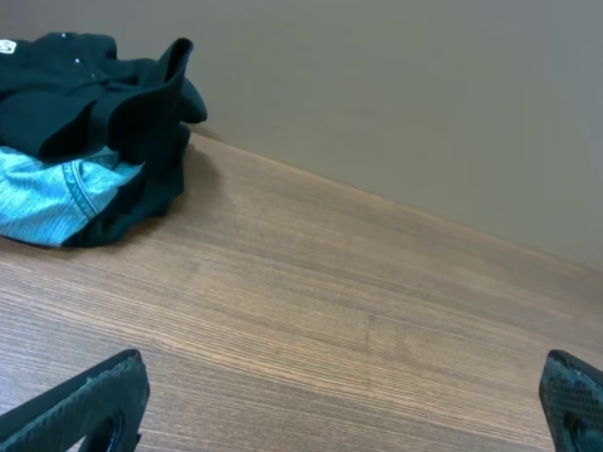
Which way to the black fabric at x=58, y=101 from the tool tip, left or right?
left
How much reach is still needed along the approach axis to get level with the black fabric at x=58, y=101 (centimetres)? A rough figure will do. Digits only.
27
